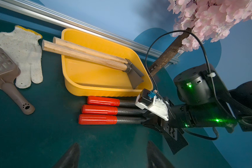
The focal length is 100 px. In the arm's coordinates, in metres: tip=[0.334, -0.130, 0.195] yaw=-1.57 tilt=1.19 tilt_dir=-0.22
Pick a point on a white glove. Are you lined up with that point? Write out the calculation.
White glove: pixel (22, 50)
Spot straight below the gripper: (74, 159)
Offset right in the image ≈ -0.204 m
Offset up in the image ≈ 0.238 m
Image right, in the arm's axes = (cos(yaw), sin(yaw)) = (cos(-1.57), sin(-1.57)) = (0.001, -1.000)
Image up, in the arm's axes = (-sin(yaw), cos(yaw)) = (1.000, 0.001)
Move = offset right * image right + offset up * image up = -0.204 * (0.001, -1.000) + 0.238 * (1.000, 0.001) = (0.238, 0.204) m
Goal = tip + move = (0.334, -0.130) + (0.238, 0.204) = (0.572, 0.074) m
Length of the move = sqrt(0.238^2 + 0.204^2) = 0.313 m
Lined up (within 0.02 m)? 0.313 >= 0.02, so no
